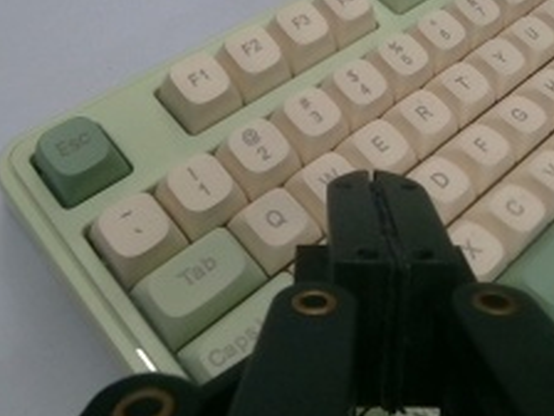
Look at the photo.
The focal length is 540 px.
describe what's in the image A black gripper is positioned over a pale green keyboard with cream and green keycaps on a plain light surface.
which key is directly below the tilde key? The Tab key is directly below the tilde key.
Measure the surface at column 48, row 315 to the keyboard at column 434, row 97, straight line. 0.128 m
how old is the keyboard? Can't tell from the photo.
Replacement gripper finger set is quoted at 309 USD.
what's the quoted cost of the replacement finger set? 309 USD
